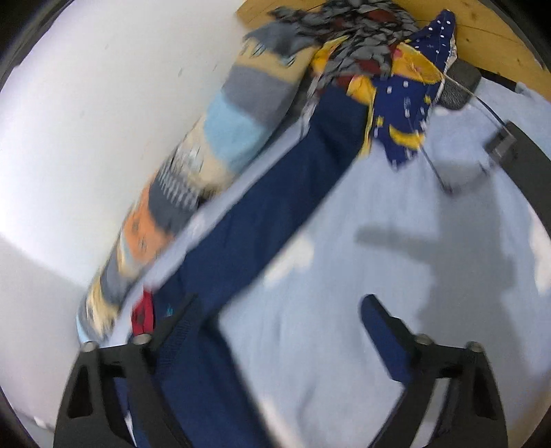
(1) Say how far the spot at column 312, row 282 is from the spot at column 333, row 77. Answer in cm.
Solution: 36.7cm.
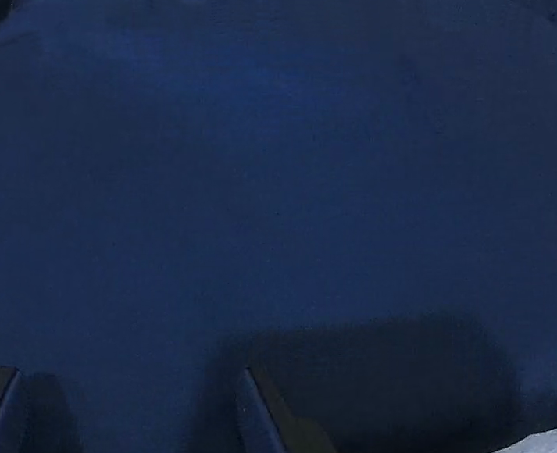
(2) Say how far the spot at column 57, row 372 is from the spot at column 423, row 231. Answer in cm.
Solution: 12.5cm.
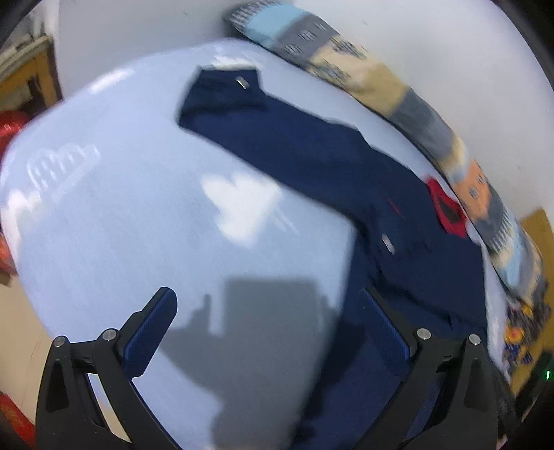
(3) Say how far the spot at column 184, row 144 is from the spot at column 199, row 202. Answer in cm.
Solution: 8.6cm.
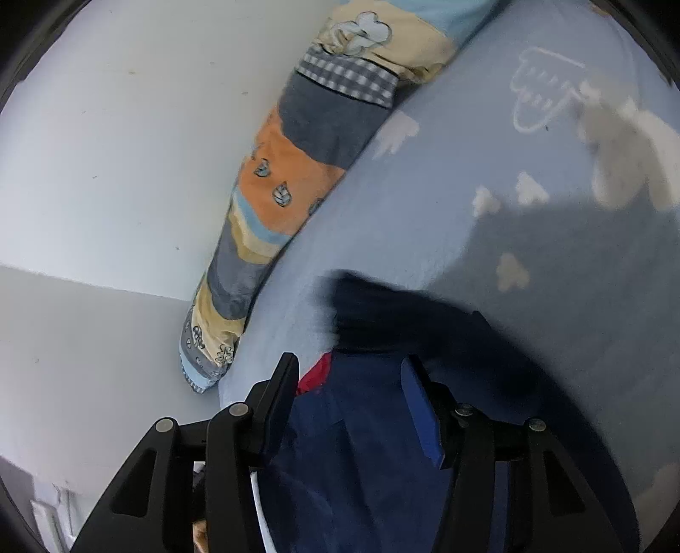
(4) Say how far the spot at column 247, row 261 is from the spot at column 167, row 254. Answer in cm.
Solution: 78.5cm.
